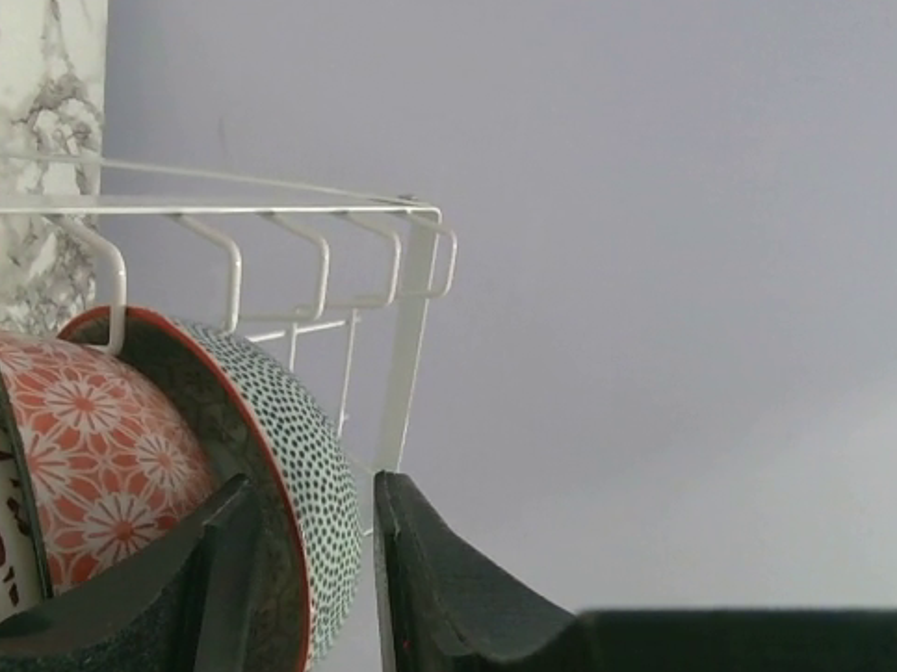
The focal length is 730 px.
Relative to the jaws, the side-to-side position of the round lattice-lined ceramic bowl at (255, 416) is 1.3 cm left.
The fingertips would draw level with the round lattice-lined ceramic bowl at (255, 416) after a forward move of 1.5 cm.
